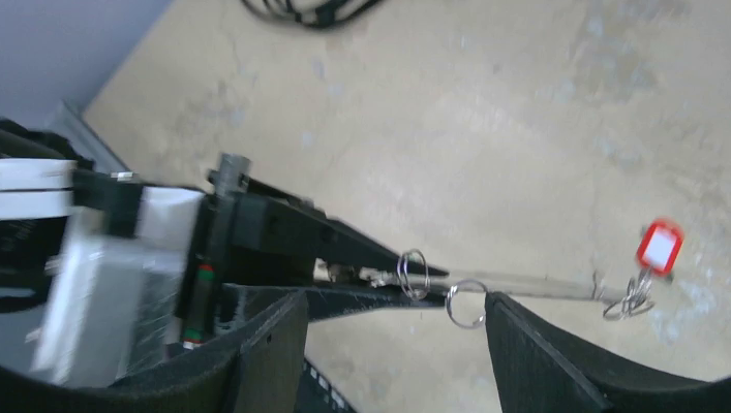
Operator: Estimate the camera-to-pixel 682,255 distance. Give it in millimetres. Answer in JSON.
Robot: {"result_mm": 374}
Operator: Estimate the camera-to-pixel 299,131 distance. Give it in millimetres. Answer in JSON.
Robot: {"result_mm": 549}
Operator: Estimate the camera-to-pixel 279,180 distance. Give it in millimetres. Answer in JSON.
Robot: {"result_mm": 544}
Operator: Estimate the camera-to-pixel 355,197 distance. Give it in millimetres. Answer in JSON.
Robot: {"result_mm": 503}
